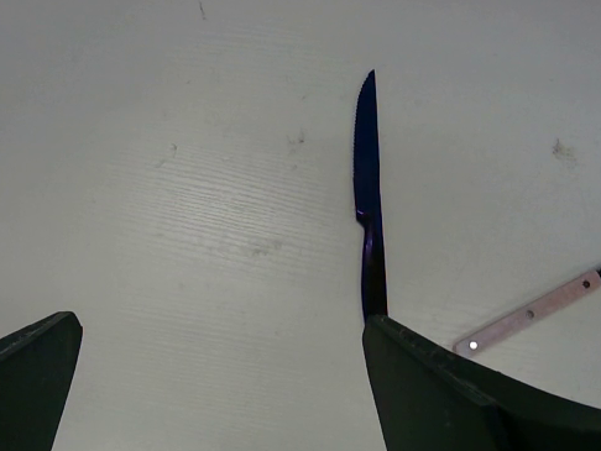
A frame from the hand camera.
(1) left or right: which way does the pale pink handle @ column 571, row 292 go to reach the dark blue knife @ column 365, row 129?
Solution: left
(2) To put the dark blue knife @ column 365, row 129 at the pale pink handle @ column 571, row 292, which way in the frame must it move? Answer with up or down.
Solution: down
